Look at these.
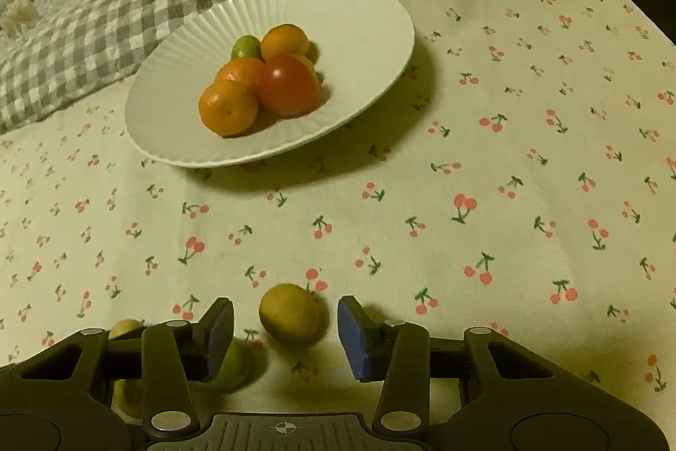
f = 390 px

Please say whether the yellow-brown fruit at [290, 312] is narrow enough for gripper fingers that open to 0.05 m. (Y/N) Y.
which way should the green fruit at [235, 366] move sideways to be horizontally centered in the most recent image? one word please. Right.
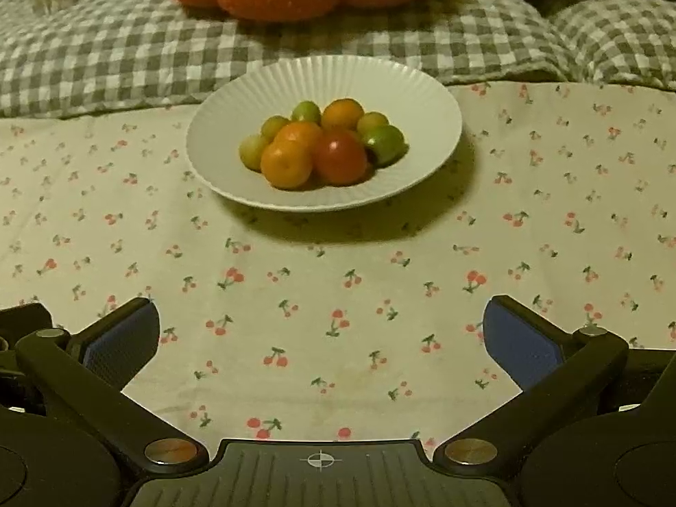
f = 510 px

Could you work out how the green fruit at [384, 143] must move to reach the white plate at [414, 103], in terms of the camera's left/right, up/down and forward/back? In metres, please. 0.03 m to the right; 0.04 m up; 0.05 m forward.
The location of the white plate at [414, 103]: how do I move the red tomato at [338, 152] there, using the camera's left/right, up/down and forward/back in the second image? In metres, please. 0.06 m to the right; 0.04 m up; 0.06 m forward.
